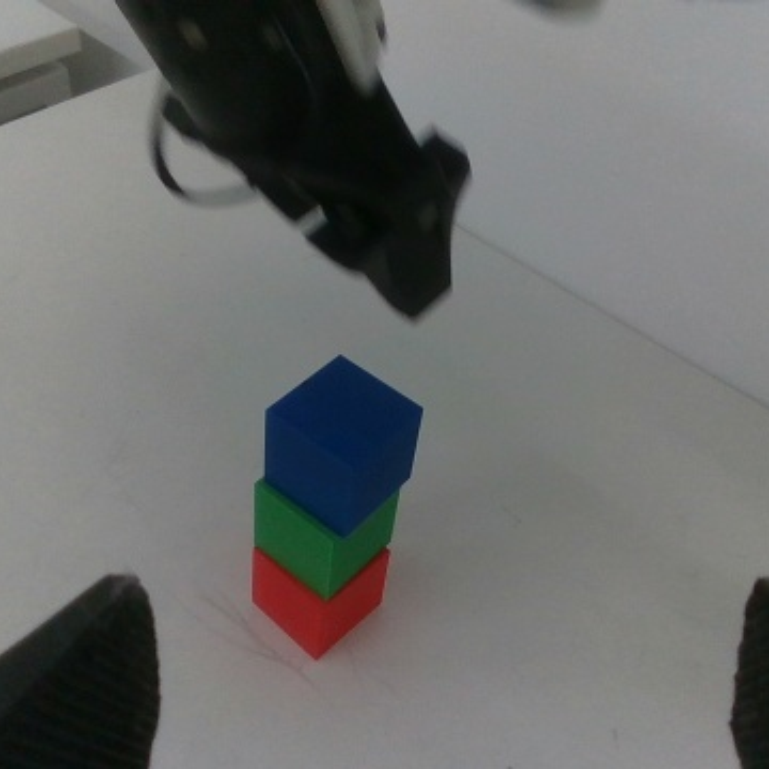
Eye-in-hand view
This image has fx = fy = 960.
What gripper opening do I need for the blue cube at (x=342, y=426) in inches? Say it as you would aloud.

Three inches.

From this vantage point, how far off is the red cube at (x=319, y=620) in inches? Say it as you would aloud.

Nineteen inches.

